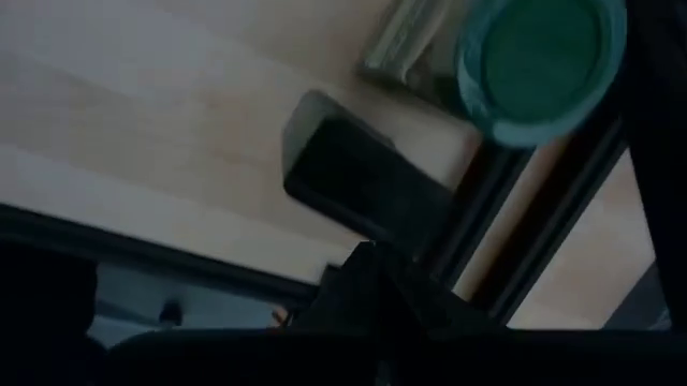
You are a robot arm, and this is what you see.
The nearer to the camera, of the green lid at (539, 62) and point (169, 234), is the green lid at (539, 62).
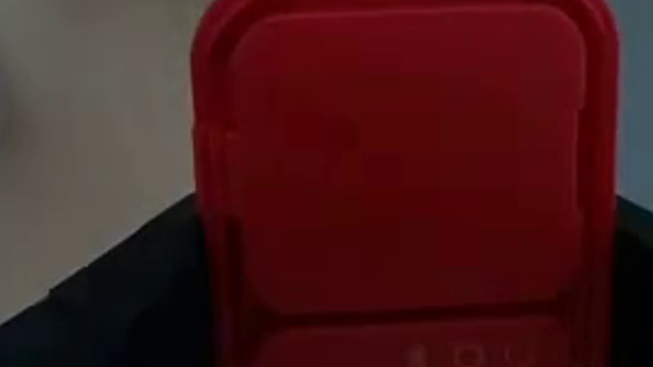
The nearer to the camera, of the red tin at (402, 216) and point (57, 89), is the red tin at (402, 216).
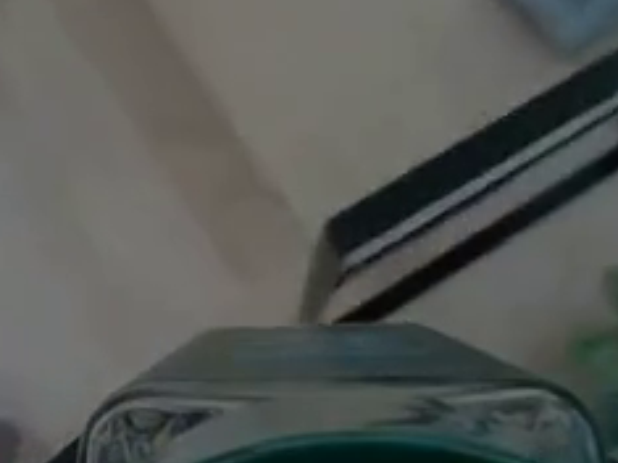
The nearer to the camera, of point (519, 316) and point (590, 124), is point (590, 124).
